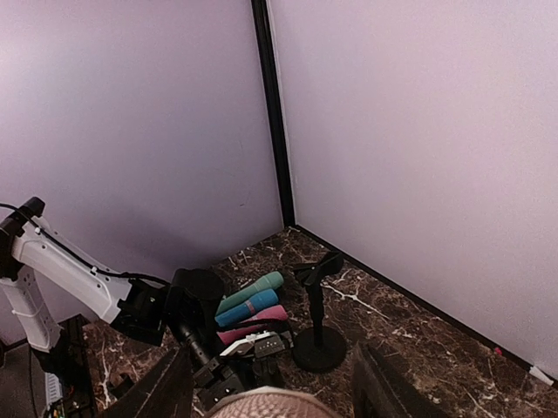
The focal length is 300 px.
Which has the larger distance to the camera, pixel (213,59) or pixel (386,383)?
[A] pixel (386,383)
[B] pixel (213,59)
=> B
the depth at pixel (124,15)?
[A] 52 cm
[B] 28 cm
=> A
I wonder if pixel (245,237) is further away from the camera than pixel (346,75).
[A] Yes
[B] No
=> A
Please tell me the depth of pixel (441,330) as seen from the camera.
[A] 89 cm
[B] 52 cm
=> B
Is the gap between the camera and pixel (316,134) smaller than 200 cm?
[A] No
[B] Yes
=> B
